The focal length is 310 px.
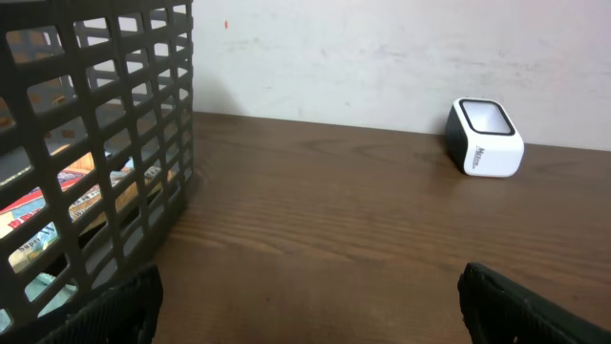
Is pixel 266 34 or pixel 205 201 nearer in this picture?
pixel 205 201

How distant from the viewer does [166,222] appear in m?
0.333

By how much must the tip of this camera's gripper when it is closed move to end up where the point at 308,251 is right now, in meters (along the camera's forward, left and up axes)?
(0.229, -0.002, -0.049)

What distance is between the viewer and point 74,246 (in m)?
0.183

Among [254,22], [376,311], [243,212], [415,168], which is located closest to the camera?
[376,311]

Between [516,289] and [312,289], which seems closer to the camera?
[516,289]

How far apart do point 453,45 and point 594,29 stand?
21.4 cm

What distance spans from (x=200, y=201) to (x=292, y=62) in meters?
0.311

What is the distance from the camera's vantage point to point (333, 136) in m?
0.564

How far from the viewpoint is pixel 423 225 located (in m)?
0.371

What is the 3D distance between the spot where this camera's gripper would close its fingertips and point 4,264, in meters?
0.143

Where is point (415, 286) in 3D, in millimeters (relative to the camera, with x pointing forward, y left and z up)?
(295, -103, -109)

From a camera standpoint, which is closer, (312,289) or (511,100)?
(312,289)

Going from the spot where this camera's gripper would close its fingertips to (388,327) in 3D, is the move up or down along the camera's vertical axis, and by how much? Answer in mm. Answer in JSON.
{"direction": "down", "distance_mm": 96}

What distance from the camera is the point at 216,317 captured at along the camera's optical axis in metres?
0.255

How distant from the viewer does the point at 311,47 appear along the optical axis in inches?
21.36

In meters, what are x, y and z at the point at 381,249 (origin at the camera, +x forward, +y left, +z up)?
(0.334, -0.079, -0.083)

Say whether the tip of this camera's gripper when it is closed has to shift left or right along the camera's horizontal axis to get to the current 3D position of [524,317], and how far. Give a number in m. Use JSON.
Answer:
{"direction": "right", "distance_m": 0.047}

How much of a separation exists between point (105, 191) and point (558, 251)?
0.450m

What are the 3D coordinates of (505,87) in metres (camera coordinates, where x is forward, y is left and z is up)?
(0.550, -0.354, 0.153)

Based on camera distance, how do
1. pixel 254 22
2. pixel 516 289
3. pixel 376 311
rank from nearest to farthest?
pixel 516 289, pixel 376 311, pixel 254 22

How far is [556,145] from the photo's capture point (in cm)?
59.9

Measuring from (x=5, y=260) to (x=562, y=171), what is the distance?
67.9cm

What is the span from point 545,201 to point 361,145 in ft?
0.917

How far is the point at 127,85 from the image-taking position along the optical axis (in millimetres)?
208

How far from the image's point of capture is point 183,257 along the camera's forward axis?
307mm

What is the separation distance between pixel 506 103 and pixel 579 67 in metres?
0.119
